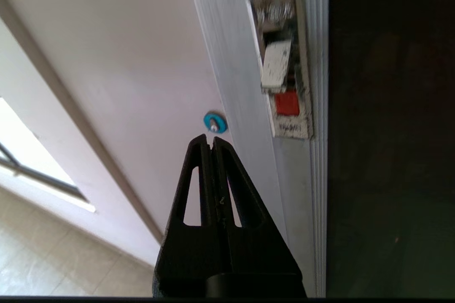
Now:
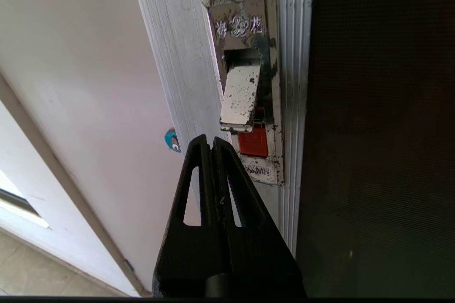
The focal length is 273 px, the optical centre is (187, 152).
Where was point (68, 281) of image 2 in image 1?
[114, 262]
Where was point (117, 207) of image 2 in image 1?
[158, 190]
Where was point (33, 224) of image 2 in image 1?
[82, 210]
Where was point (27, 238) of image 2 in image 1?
[76, 223]
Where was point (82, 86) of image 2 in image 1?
[127, 76]
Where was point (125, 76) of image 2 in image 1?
[166, 64]
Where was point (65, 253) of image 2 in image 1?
[111, 236]
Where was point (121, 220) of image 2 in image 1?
[162, 202]
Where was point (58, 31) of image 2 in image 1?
[105, 28]
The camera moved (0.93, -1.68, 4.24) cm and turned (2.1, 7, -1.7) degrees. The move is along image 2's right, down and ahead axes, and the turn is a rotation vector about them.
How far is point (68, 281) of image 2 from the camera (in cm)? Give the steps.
Match in image 1: (114, 262)
Lens distortion: small
With the camera's turn undone = (114, 262) rotated by (-2.1, -7, 1.7) degrees = (72, 276)
Shift in y = 276 - 281 = -5 px, too small to triangulate
Depth by eye: about 173.5 cm
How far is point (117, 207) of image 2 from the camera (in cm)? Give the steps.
Match in image 1: (158, 190)
Lens distortion: small
With the camera's turn undone = (158, 190) rotated by (-2.1, -7, 1.7) degrees = (122, 200)
Shift in y = 200 - 207 = -7 px, too small to triangulate
Depth by eye: about 87.8 cm
